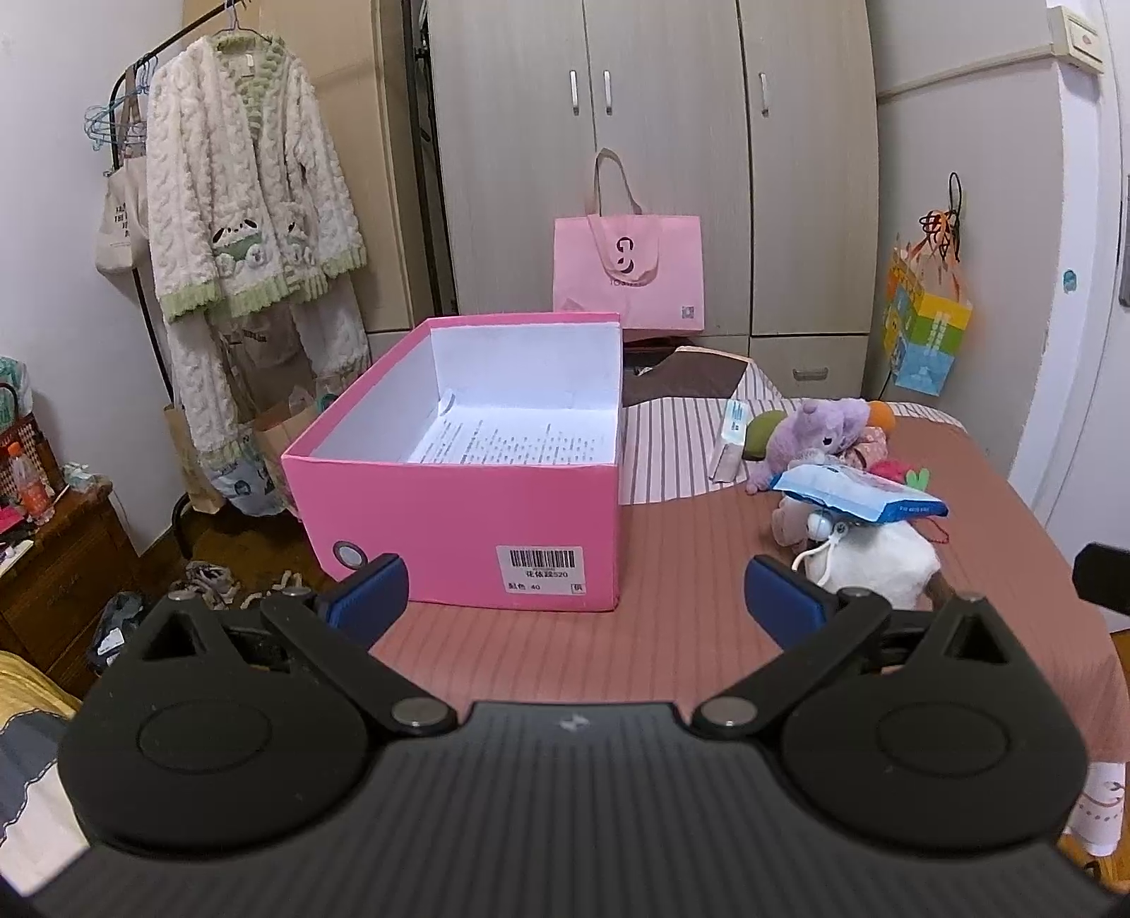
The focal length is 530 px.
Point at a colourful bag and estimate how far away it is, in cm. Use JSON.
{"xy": [637, 265], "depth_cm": 105.4}
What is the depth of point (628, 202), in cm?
109.0
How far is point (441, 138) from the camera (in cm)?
103.1
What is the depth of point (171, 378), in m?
1.223
